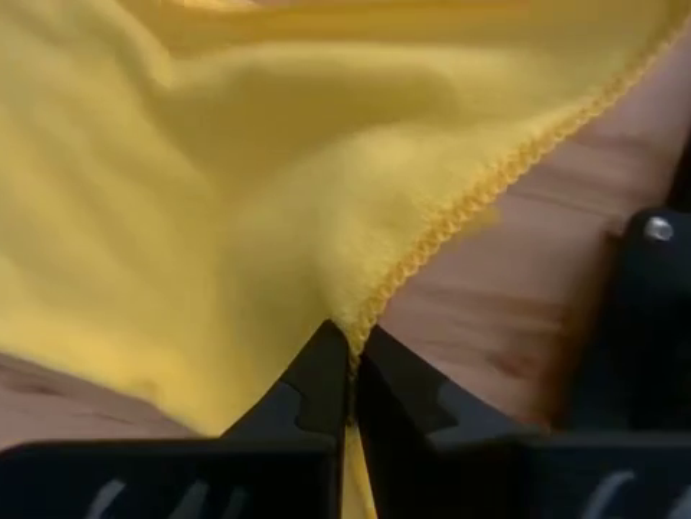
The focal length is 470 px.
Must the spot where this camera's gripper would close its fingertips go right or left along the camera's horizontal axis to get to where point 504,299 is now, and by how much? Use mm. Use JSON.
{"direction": "right", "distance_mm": 73}

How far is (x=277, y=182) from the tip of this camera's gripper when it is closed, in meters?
0.108

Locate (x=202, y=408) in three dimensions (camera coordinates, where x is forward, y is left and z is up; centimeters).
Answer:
(21.6, 6.8, -7.1)

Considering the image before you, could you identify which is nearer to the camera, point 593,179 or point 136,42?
point 136,42

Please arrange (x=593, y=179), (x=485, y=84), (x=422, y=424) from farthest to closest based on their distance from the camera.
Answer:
1. (x=593, y=179)
2. (x=485, y=84)
3. (x=422, y=424)

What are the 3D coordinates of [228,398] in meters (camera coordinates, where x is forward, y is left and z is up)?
(0.210, 0.054, -0.064)

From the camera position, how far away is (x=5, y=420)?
22.8 centimetres

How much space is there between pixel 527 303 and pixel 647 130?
0.092m

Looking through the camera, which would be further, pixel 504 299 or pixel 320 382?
pixel 504 299

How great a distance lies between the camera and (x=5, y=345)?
0.215 m

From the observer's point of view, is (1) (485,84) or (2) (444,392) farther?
(1) (485,84)

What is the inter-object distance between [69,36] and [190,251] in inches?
4.28

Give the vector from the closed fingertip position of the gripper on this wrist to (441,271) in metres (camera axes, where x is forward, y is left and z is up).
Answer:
(0.114, -0.043, 0.013)

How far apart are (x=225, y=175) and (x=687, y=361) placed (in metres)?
0.199

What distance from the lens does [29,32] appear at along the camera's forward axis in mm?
196

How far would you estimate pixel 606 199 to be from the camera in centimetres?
22.1

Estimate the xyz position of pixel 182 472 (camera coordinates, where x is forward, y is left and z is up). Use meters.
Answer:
(0.034, 0.012, -0.016)

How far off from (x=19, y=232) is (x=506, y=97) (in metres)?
0.226

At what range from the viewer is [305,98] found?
0.638 ft

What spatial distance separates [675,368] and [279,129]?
7.18 inches

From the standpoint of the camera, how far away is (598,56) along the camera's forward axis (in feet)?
0.640

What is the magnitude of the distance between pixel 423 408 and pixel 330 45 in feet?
0.558

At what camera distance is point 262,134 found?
20.1cm

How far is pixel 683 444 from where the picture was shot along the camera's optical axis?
0.122 feet

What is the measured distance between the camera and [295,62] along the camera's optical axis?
0.191 m

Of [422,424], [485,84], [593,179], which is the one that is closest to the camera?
[422,424]

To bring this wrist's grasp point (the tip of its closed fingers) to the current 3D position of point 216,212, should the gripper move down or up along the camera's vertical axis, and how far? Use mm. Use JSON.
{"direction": "up", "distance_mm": 40}
